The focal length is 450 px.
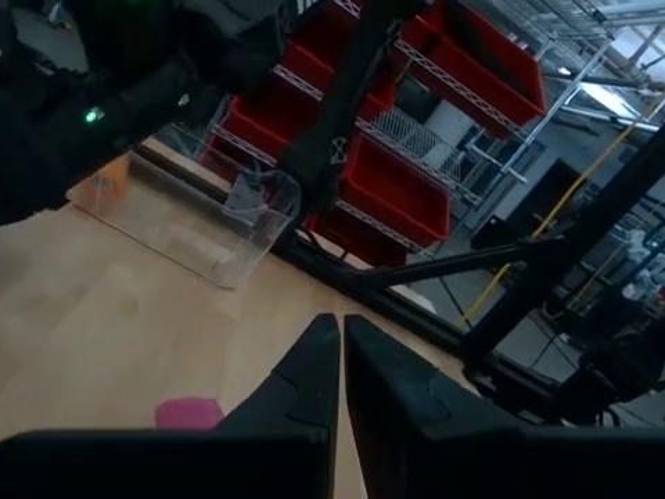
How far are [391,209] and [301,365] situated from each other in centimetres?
198.0

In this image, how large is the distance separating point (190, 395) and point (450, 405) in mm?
298

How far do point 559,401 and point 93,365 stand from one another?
2.449 ft

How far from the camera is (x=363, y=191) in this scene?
1.99 metres

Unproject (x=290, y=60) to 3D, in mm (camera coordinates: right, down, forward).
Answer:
(-166, -730, 1725)

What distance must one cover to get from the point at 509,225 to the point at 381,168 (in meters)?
4.07

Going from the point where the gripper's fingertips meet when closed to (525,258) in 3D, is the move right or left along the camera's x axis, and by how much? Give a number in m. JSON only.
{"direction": "right", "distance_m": 0.271}

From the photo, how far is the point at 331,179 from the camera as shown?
577mm

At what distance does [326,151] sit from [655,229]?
5.89m

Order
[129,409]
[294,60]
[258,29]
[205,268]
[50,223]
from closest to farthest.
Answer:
1. [129,409]
2. [258,29]
3. [50,223]
4. [205,268]
5. [294,60]

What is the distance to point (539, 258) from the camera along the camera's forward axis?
656mm

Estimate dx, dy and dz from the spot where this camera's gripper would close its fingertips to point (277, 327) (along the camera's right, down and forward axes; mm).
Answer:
(-60, 63, 364)

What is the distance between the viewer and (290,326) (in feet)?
1.60

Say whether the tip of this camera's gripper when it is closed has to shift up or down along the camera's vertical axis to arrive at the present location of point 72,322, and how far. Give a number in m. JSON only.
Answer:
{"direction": "down", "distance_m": 0.033}

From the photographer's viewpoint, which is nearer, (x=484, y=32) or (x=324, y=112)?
(x=324, y=112)

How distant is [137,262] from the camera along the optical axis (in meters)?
0.42

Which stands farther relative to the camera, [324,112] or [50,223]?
[324,112]

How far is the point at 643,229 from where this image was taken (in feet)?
18.00

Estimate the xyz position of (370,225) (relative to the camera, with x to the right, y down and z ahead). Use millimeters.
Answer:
(172, -113, 2116)

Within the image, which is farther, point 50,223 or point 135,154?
point 135,154

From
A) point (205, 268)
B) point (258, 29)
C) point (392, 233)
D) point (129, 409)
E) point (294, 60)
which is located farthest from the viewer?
point (392, 233)

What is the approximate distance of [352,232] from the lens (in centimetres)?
214.2

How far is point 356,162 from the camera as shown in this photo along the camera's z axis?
2047 mm

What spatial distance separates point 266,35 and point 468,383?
1.799ft

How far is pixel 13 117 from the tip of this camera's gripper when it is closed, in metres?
0.19

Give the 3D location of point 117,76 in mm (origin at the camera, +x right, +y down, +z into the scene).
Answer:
(-130, -104, 260)

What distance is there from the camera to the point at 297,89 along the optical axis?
1.81 metres
